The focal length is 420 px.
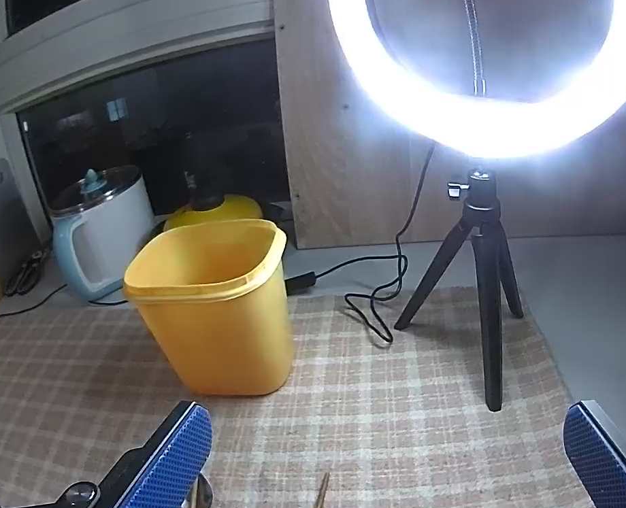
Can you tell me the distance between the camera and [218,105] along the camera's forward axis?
66.6 centimetres

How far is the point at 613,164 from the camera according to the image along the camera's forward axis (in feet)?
1.669

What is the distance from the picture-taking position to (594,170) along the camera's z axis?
1.704 ft

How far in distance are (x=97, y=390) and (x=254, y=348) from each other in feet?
0.757

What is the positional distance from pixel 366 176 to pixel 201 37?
0.335 meters

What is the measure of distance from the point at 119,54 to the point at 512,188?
2.116 feet

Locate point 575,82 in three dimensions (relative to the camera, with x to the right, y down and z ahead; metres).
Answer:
(0.160, -0.114, 0.213)

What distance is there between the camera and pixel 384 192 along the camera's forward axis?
1.921 ft

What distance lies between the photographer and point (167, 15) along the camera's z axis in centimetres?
53.4

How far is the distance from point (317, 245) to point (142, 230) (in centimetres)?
27.8

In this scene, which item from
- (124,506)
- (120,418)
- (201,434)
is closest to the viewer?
(124,506)

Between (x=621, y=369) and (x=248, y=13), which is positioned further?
(x=248, y=13)

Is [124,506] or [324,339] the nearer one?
[124,506]

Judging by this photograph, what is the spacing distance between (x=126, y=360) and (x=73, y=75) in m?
0.493

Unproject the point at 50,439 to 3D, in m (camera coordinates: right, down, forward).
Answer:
(-0.308, 0.195, 0.370)

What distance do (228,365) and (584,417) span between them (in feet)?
1.083

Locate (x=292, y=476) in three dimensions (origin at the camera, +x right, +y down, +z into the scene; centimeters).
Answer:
(-2.3, 18.3, 31.5)

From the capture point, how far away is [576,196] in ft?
1.779

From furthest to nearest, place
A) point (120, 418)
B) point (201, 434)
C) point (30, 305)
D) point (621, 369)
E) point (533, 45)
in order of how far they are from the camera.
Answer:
point (30, 305), point (533, 45), point (120, 418), point (621, 369), point (201, 434)

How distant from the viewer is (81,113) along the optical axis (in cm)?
68.6

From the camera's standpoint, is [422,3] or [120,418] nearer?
[120,418]

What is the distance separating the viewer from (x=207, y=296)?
12.53 inches

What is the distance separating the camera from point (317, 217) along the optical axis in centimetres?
61.4
